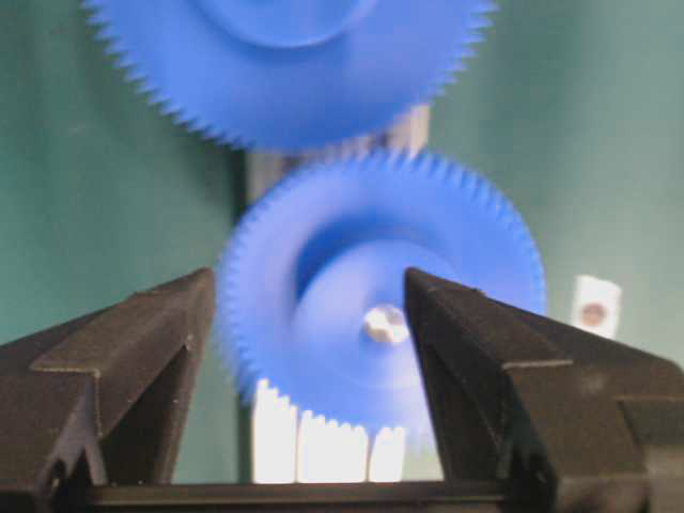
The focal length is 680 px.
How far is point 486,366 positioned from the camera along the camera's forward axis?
0.098 meters

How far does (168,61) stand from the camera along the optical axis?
21.3cm

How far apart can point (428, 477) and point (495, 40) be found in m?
0.200

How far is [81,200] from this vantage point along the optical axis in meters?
0.278

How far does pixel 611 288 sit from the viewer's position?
0.967ft

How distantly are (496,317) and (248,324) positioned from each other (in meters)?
0.109

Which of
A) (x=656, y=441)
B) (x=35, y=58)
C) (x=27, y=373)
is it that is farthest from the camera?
(x=35, y=58)

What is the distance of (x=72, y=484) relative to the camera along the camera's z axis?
0.096 m

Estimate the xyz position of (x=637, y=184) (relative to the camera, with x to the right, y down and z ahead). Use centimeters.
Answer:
(12.7, -2.8, 27.9)

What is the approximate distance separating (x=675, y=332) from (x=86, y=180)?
0.863 ft

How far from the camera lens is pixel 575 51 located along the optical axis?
0.260 metres

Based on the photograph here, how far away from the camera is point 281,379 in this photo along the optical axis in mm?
215

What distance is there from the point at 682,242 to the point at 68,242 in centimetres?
25.9

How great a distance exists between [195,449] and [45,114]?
16.1cm

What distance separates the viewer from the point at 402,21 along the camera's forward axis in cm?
20.6

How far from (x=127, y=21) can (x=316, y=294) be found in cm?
10.2

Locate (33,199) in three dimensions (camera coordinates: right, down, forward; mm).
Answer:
(-121, -22, 278)

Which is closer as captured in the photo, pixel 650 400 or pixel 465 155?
pixel 650 400

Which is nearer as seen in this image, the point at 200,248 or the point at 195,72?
the point at 195,72

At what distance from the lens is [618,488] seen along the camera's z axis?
0.075 meters

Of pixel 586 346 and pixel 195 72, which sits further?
pixel 195 72

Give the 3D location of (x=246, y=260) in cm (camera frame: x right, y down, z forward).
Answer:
(-2.5, 0.3, 20.6)

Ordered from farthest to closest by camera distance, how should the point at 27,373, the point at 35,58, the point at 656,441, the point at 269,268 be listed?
the point at 35,58 → the point at 269,268 → the point at 27,373 → the point at 656,441
